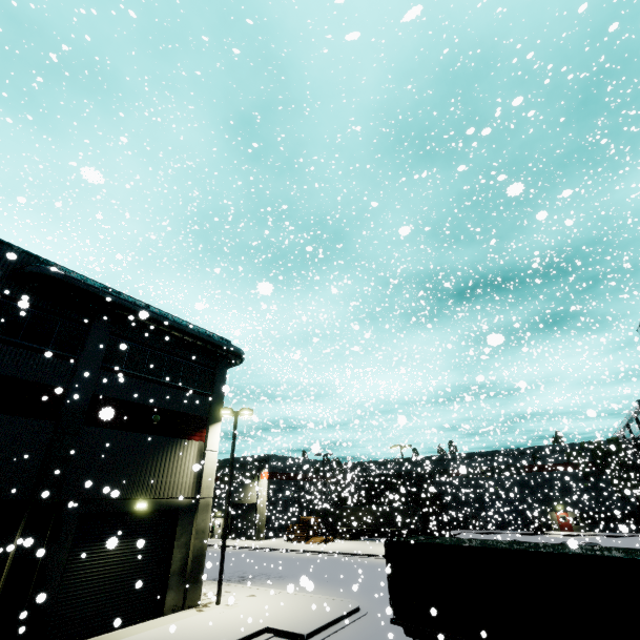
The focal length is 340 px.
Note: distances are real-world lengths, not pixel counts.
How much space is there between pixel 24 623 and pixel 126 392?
352 inches

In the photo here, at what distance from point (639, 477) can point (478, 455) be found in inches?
766

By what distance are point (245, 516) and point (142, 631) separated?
39.0 meters

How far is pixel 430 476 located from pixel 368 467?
14.9 meters

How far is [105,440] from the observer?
1621cm

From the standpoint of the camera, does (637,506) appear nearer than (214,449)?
No

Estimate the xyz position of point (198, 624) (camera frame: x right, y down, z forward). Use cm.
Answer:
(-532, 1329, 1492)

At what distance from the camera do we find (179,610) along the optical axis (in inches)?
667

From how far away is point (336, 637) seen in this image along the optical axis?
1391 cm

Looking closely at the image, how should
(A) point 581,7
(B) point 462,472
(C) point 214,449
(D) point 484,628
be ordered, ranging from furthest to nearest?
1. (C) point 214,449
2. (D) point 484,628
3. (A) point 581,7
4. (B) point 462,472

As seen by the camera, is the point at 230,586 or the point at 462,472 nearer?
the point at 462,472

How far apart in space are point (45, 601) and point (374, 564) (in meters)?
23.9

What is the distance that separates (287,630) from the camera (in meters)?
14.0

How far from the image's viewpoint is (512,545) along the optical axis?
9.76 m

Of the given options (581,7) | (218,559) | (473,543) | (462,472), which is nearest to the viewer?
(462,472)

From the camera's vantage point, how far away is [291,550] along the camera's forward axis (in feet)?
121

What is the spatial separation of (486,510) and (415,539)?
51050 mm

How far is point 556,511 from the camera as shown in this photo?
47.3 meters

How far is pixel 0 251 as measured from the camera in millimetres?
14737

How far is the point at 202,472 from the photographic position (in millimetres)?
19842

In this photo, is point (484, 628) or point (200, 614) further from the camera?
point (200, 614)

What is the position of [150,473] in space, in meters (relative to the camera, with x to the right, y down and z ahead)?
(-8.75, 7.92, 17.55)

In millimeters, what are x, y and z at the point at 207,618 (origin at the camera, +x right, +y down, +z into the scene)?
(-5168, 13697, 15698)
